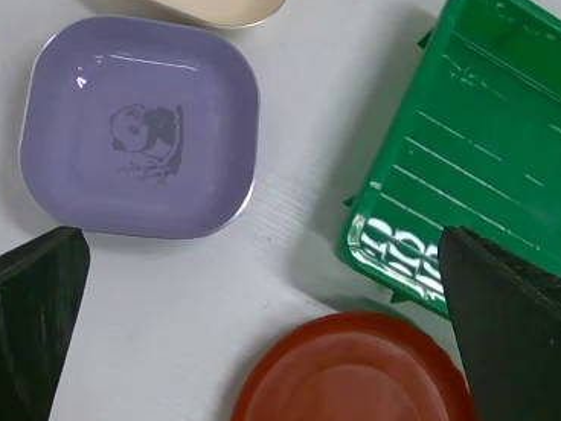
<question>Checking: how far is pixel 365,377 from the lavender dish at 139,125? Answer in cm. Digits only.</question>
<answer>22.7</answer>
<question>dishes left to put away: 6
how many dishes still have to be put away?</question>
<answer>6 dishes</answer>
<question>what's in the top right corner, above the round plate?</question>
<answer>the green basket</answer>
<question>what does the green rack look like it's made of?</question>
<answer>it looks like it's made of shiny plastic.</answer>
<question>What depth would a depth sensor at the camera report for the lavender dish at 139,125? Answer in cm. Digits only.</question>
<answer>40.1</answer>
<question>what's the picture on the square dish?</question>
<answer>a grey panda</answer>
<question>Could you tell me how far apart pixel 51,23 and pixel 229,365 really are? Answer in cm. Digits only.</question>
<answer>26.0</answer>
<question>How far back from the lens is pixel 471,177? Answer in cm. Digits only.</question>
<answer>45.7</answer>
